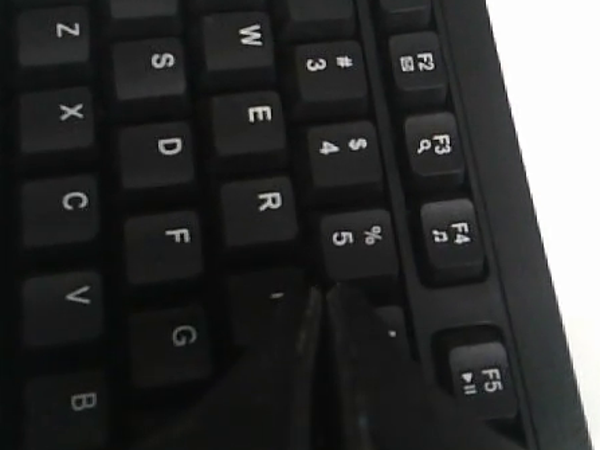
**Question:** Compute the norm of the vector from pixel (121, 102) to pixel (338, 208). (Unit: meters) Digits only.
**Answer:** 0.050

**Question:** Find the distance between pixel (451, 225) and the camera. (Unit: meters) Digits only.
**Answer:** 0.133

**Question:** Let me know whether pixel (551, 87) is farther from the camera than 0.1 m.
**Answer:** yes

**Question:** Tell me the distance from the viewpoint to pixel (149, 65). (Unit: meters) Digits only.
**Answer:** 0.139

**Question:** distance from camera to pixel (338, 208), in meters? Digits only.
**Answer:** 0.136

**Question:** Estimate depth: pixel (436, 200). (Unit: meters) Digits only.
**Answer:** 0.135

**Question:** How far is pixel (579, 368) from pixel (149, 65), in meters? Digits only.
**Answer:** 0.116

